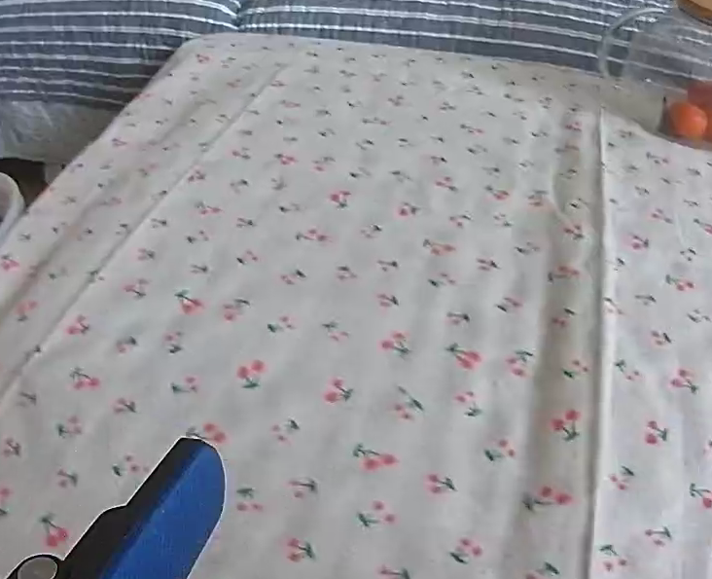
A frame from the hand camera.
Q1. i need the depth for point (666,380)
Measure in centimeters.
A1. 27.8 cm

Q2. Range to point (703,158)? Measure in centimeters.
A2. 43.8 cm

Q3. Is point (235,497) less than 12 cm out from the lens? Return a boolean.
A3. False

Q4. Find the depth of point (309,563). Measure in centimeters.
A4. 22.4 cm

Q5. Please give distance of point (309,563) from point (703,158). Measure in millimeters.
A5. 440 mm

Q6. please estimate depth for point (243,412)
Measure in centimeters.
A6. 28.1 cm

